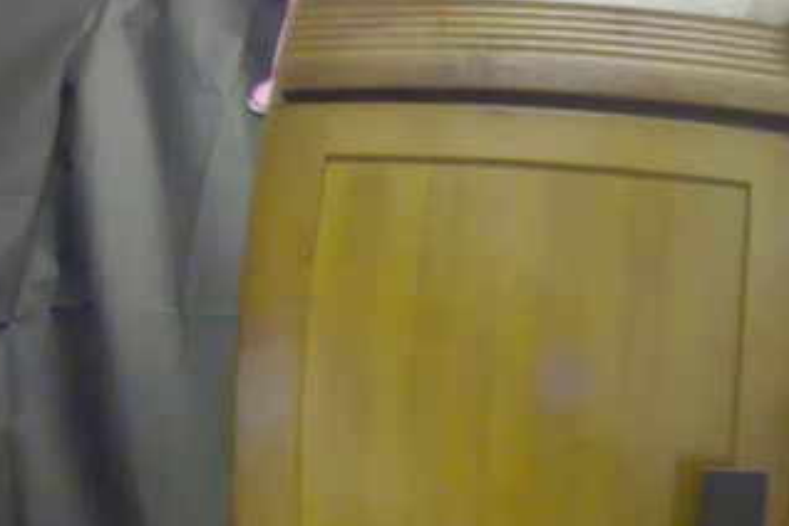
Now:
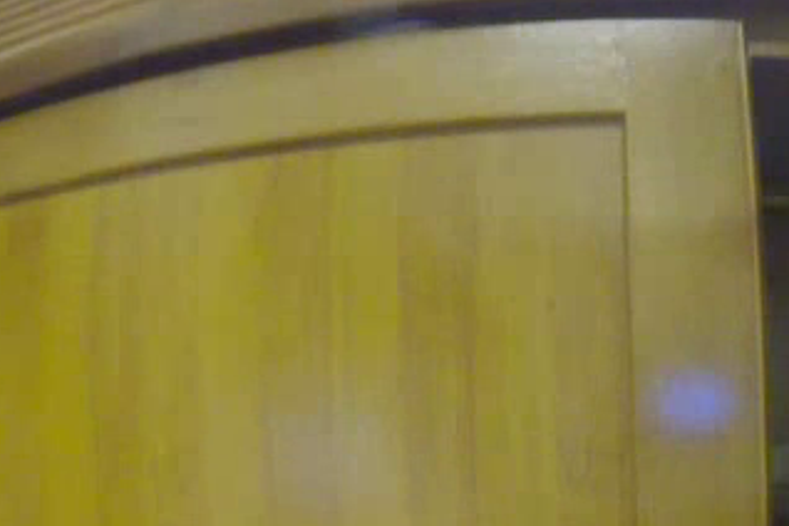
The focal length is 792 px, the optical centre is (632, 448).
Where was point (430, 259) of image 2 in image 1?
[638, 244]
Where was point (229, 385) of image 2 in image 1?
[512, 295]
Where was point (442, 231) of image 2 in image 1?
[646, 231]
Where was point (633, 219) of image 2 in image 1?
[749, 252]
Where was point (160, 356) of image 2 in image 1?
[467, 273]
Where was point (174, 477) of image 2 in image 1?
[465, 344]
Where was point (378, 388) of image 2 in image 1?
[602, 306]
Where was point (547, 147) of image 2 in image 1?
[703, 195]
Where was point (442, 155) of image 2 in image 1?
[649, 190]
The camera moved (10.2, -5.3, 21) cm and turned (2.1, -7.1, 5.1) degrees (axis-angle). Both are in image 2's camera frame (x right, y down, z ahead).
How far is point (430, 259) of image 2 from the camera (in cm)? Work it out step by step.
Same point in image 1: (638, 244)
Lens distortion: too large to triangulate
Estimated depth ~ 21.4 cm
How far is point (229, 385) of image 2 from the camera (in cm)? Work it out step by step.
Same point in image 1: (512, 295)
Lens distortion: too large to triangulate
Estimated depth ~ 21.8 cm
